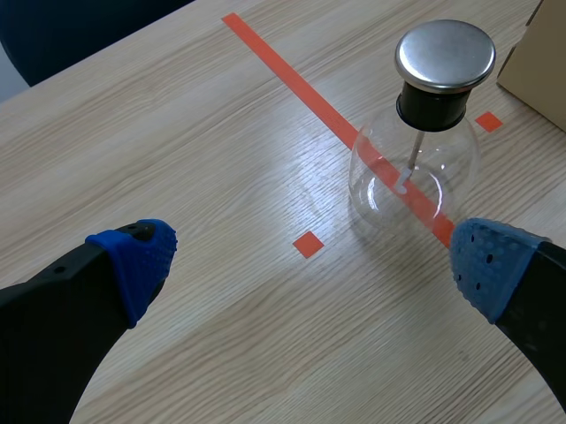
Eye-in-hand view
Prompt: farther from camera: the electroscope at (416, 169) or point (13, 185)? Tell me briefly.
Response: Point (13, 185).

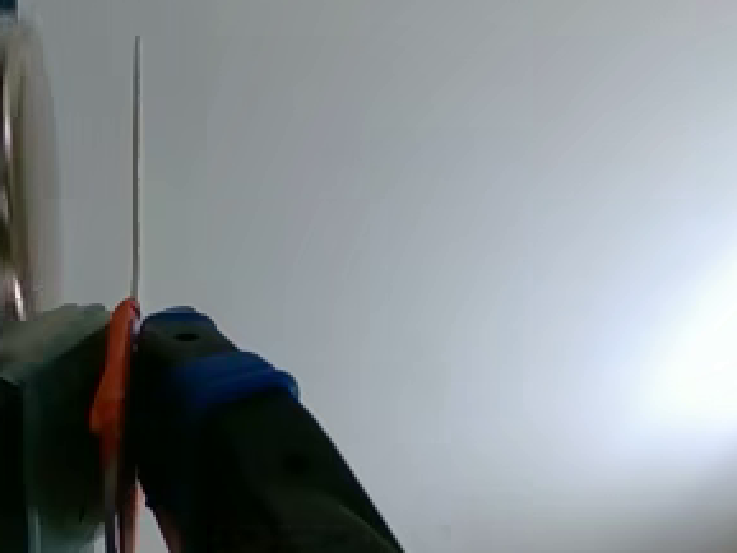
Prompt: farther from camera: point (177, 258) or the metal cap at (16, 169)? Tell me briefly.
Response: Point (177, 258).

